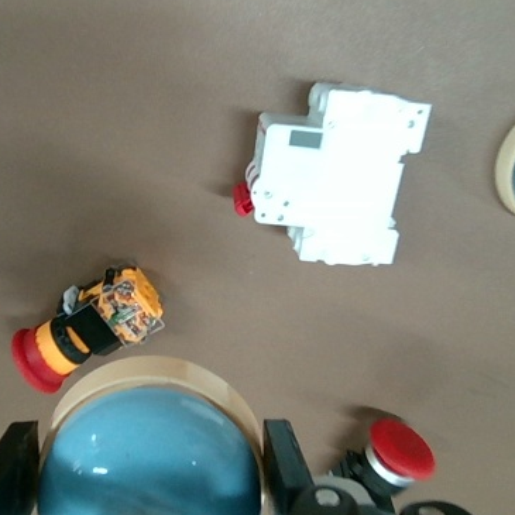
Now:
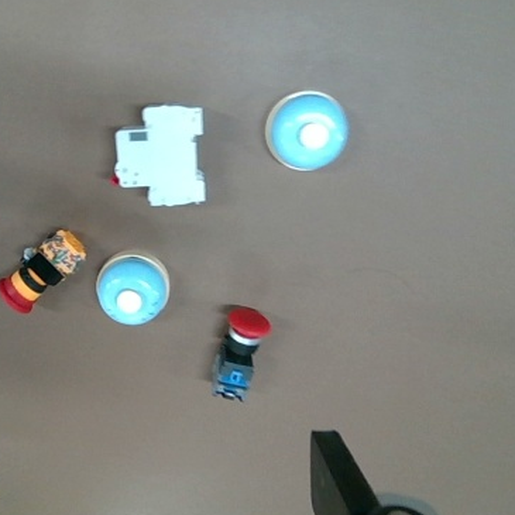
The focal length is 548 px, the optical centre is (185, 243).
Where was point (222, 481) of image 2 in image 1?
out of view
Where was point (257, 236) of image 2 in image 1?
[438, 315]
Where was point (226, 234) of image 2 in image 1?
[390, 307]
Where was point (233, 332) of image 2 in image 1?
[374, 457]
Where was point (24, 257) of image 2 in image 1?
[64, 306]
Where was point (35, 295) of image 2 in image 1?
[70, 367]
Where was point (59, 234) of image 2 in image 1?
[128, 279]
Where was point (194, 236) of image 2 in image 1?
[338, 302]
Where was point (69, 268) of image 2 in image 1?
[136, 335]
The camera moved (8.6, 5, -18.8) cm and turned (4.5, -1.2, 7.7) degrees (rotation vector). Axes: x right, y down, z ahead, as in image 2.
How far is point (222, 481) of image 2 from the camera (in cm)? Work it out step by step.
Same point in image 1: out of view, so can't triangulate
Depth ≈ 55.8 cm
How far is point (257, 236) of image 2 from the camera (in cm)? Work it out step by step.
Same point in image 1: (438, 315)
Lens distortion: small
Without the rotation = (438, 315) rotated by (-4.5, 1.2, -7.7) degrees = (465, 324)
Shift in x = 465 − 257 = 208 px
Pixels from centre = 465 − 185 = 280 px
Depth = (focal length × move right − pixels from centre × move ahead) / shift = (548 × 8.6 − 280 × (-18.8)) / 208 = (4712.8 − (-5264)) / 208 = 9976.8 / 208 = 48.0 cm
